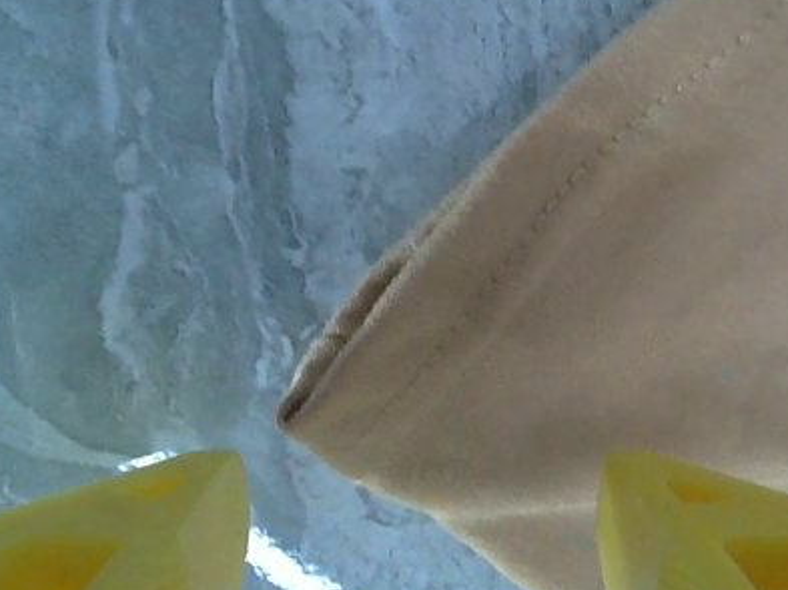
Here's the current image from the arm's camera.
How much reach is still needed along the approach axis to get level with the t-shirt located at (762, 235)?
The forward offset of the t-shirt located at (762, 235) from the gripper's fingertips along the tool axis is 1.3 in.

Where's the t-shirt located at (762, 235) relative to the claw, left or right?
In the photo, the t-shirt located at (762, 235) is found to the right of the gripper.

